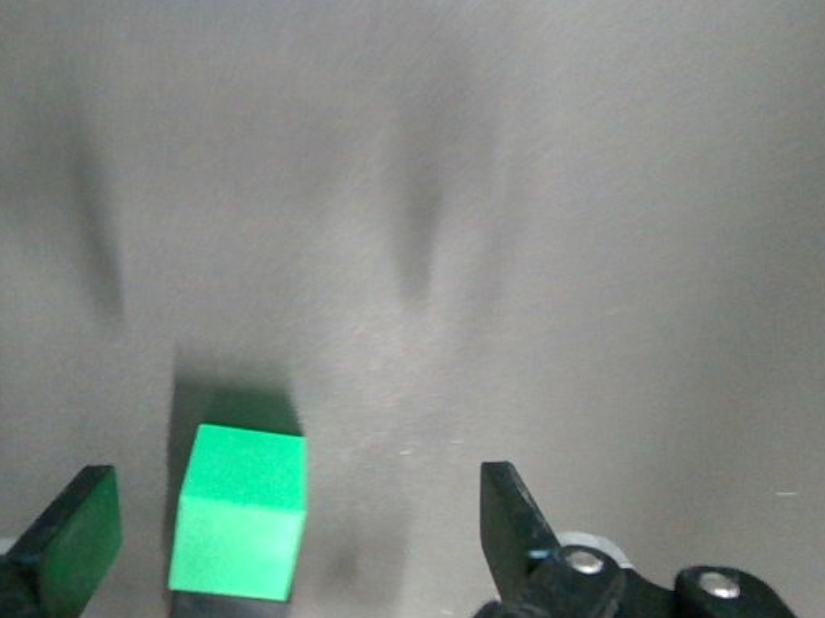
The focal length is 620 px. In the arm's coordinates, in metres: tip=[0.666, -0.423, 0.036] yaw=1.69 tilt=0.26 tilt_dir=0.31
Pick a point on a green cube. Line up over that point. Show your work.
Green cube: at (239, 511)
Going straight down, the gripper lands at: (301, 415)
Gap right in the picture ≈ -0.017 m
Gap up in the picture ≈ -0.004 m
Picture right, in the arm's axes = (cos(yaw), sin(yaw)) = (cos(1.69), sin(1.69)) = (-0.119, 0.993)
Picture up, in the arm's axes = (-sin(yaw), cos(yaw)) = (-0.993, -0.119)
Move = gap right × picture right + gap up × picture up = -0.017 × (-0.119, 0.993) + (-0.004) × (-0.993, -0.119) = (0.006, -0.016) m
New position = tip + move = (0.666, -0.423) + (0.006, -0.016) = (0.672, -0.439) m
Distance to move = √(0.006² + (-0.016)²) = 0.017 m
Already lined up (within 0.02 m)? 0.017 < 0.02, so yes
